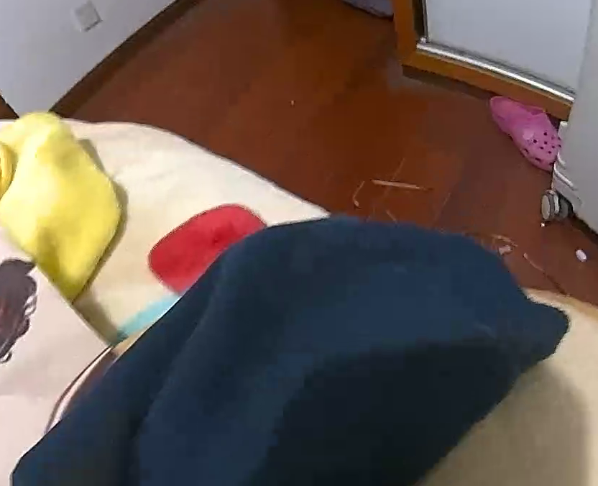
the spot at 497,106 z-depth: 0.965 m
distance the spot at 141,459 to the spot at 195,177: 0.273 m
more distant: the spot at 113,28 or the spot at 563,408: the spot at 113,28
